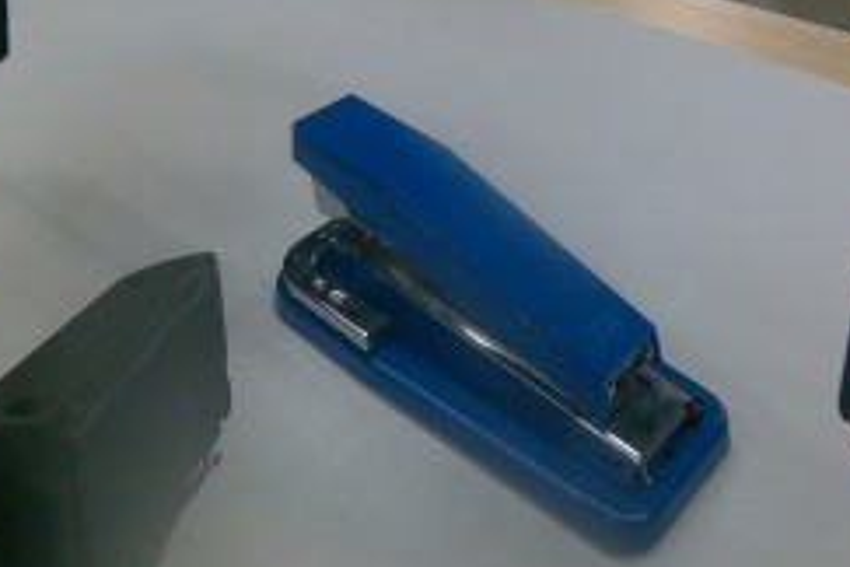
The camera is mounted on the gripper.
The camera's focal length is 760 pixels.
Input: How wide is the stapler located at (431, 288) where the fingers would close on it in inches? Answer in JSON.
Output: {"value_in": 2}
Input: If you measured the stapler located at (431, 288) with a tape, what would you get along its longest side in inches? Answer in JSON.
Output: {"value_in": 5}
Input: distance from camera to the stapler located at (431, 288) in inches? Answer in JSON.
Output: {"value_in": 8}
